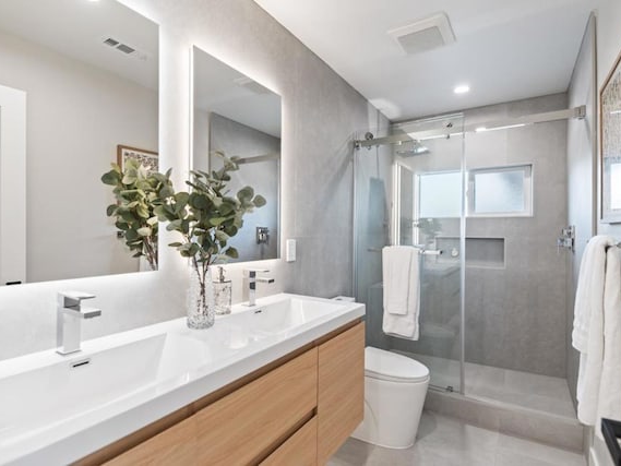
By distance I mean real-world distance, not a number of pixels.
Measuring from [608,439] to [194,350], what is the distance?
101cm

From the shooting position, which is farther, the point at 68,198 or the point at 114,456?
the point at 68,198

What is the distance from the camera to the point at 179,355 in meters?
1.12

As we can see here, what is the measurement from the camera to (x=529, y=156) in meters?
3.17

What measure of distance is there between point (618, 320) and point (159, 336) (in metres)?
1.52

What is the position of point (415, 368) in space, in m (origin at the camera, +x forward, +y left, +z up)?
(2.20, -0.64, -0.83)

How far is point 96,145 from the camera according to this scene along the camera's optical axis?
3.74ft

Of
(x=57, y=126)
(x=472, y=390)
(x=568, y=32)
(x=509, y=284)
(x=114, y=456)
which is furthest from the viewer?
(x=509, y=284)

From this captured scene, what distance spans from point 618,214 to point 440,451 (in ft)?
5.20

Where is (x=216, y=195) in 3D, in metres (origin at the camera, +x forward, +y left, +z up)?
(1.31, 0.35, 0.14)

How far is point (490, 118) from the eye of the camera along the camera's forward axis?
3.30 metres

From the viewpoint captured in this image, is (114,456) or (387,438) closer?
(114,456)

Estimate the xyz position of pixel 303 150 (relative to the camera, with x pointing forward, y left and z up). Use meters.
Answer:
(2.19, 0.04, 0.51)

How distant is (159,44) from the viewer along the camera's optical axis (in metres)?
1.33

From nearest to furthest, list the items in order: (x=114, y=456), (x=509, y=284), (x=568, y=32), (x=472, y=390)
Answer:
(x=114, y=456) → (x=568, y=32) → (x=472, y=390) → (x=509, y=284)

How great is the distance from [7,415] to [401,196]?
2491 millimetres

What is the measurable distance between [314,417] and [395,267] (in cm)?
155

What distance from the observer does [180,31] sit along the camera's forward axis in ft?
4.61

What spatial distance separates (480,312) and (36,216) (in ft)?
11.2

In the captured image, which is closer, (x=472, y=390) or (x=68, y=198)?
(x=68, y=198)

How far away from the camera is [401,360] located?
2319 millimetres

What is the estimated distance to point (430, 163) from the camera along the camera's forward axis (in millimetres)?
2590

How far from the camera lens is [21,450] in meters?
0.52
